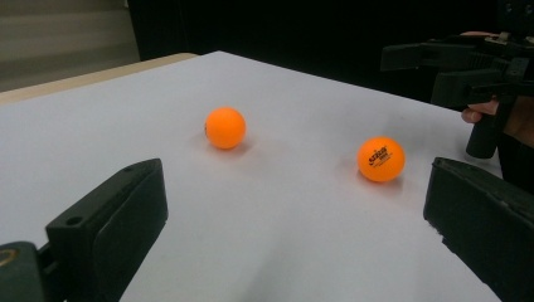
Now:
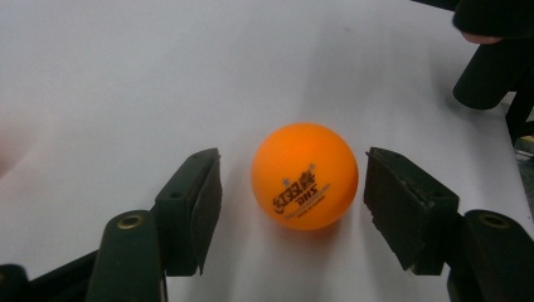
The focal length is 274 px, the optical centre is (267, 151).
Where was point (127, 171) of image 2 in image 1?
[297, 156]
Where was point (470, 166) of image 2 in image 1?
hidden
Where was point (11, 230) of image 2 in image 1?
[257, 165]
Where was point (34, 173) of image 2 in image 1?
[260, 150]
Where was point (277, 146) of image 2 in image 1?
[371, 141]
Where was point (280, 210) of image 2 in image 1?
[371, 163]
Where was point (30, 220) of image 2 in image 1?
[263, 163]
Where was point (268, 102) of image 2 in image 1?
[359, 143]
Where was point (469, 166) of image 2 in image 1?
hidden
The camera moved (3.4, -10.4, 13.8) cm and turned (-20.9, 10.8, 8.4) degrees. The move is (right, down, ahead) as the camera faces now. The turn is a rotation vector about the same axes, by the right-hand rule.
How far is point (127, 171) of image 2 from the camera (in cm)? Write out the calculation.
Match in image 1: (297, 156)
Lens distortion: small
With the camera's turn undone = (297, 156) rotated by (20.9, -10.8, -8.4) degrees = (238, 51)
Disparity in y = 51 - 171 = -120 px
Pixels from centre = 51 - 151 = -100 px
Depth = (focal length · move down - pixels from centre · move ahead) / disparity = (274 · (-10.4) - (-100) · 13.8) / (-120) = (-2849.6 - (-1380)) / (-120) = -1469.6 / (-120) = 12.2 cm
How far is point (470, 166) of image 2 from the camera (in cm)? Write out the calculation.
Match in image 1: hidden, so can't triangulate
Depth by eye ≈ 15.0 cm
